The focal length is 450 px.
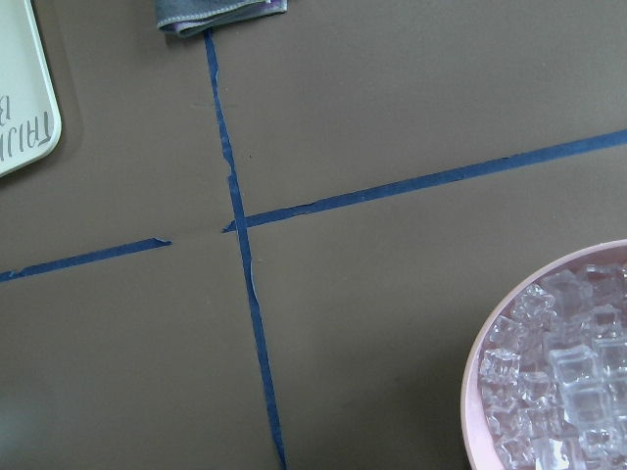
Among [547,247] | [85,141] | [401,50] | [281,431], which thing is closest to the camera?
[547,247]

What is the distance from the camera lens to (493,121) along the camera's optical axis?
357 mm

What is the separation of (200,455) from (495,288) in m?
0.31

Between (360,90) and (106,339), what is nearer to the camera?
(360,90)

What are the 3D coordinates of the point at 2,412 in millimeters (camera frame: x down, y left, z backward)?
(196, 341, -492)

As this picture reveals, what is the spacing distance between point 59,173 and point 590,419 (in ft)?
1.68

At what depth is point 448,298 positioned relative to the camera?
366mm

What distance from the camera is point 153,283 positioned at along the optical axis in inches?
17.33

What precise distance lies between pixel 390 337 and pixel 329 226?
4.19 inches

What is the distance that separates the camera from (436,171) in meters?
0.37

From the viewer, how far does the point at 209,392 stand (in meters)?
0.42

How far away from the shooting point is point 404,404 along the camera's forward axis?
1.230 feet

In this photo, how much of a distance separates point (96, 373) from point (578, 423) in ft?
1.40

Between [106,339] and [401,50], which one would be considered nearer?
[401,50]

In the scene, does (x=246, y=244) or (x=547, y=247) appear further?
(x=246, y=244)

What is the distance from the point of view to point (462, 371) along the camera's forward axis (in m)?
0.36

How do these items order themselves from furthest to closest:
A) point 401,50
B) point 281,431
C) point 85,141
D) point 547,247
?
point 85,141 → point 281,431 → point 401,50 → point 547,247

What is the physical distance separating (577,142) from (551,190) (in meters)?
0.04

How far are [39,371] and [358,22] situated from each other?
47.2cm

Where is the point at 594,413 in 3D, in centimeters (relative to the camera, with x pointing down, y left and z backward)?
(11.5, -17.8, -28.8)

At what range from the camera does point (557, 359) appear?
0.30m

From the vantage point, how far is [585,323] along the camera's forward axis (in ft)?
0.96

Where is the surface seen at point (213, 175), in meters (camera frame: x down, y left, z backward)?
(-0.054, 0.095, -0.423)
